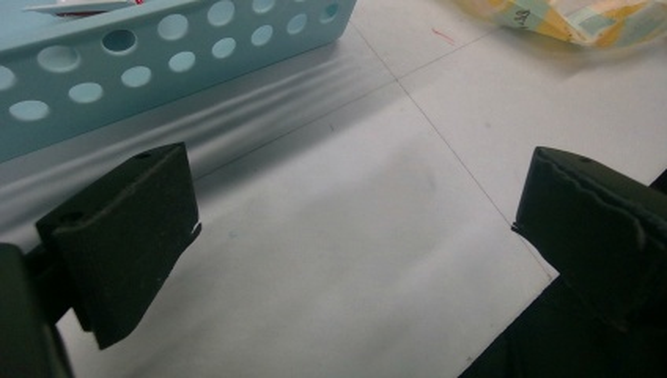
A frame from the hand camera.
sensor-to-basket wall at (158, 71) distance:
11.2 cm.
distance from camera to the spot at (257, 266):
11.8 cm.
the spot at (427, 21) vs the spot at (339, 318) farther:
The spot at (427, 21).
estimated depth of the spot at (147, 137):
12.6 cm.
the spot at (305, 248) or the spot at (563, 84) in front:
The spot at (305, 248).
